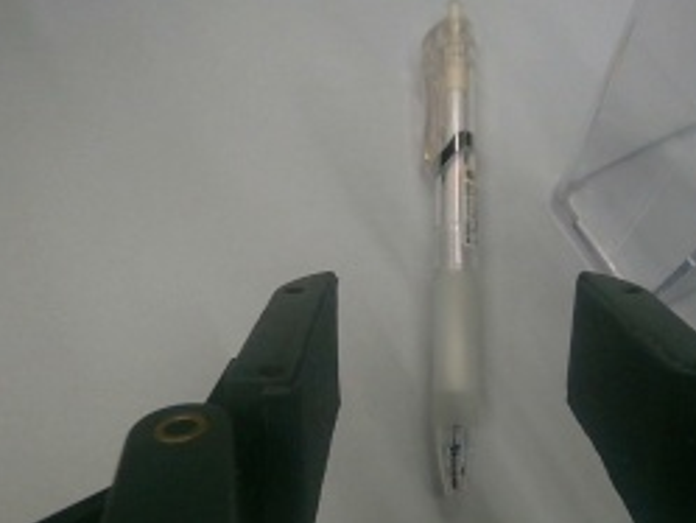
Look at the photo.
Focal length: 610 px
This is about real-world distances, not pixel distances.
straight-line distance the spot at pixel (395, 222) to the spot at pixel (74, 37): 12.5 cm
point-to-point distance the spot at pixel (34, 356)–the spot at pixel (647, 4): 21.7 cm
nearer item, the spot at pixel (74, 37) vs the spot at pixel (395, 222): the spot at pixel (395, 222)
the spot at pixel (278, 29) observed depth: 20.5 cm
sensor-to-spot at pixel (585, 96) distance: 18.6 cm
